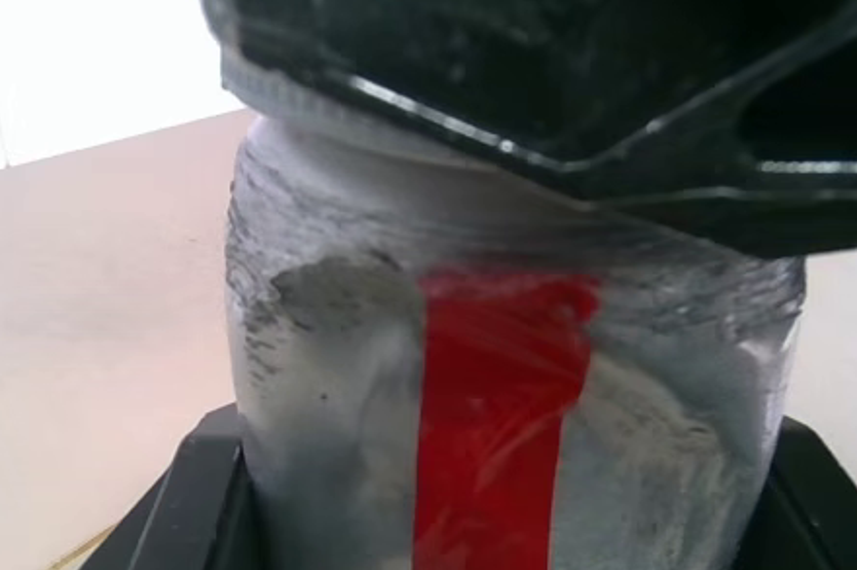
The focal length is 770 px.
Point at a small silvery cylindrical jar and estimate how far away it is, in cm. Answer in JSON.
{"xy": [509, 391], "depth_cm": 5.7}
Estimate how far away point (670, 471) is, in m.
0.061
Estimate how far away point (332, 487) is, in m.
0.064
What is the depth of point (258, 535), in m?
0.073
